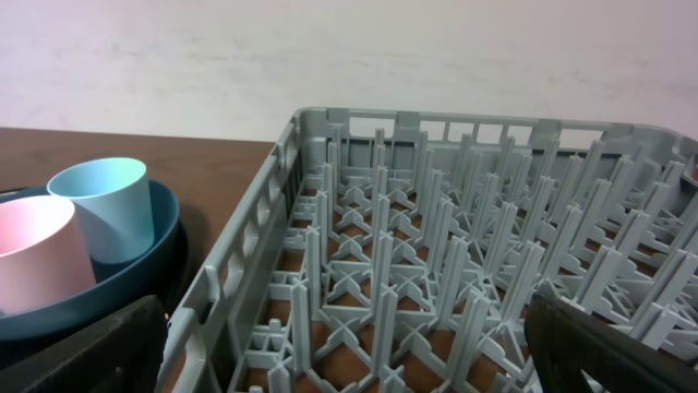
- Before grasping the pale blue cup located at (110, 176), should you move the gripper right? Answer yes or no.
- No.
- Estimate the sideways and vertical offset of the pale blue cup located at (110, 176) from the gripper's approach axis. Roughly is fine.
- Left: 23 cm; down: 5 cm.
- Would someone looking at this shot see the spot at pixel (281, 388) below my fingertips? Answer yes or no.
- Yes.
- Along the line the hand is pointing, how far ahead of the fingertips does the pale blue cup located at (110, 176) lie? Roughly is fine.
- Approx. 25 cm.
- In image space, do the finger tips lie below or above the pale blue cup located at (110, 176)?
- Below.
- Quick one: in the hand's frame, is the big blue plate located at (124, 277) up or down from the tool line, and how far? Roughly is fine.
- Down: 10 cm.
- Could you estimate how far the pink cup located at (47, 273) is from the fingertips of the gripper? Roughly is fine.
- Approx. 26 cm.
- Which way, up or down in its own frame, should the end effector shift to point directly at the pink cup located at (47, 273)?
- Down.
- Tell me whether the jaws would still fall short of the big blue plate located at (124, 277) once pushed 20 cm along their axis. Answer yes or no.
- No.
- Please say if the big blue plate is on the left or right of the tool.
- Left.
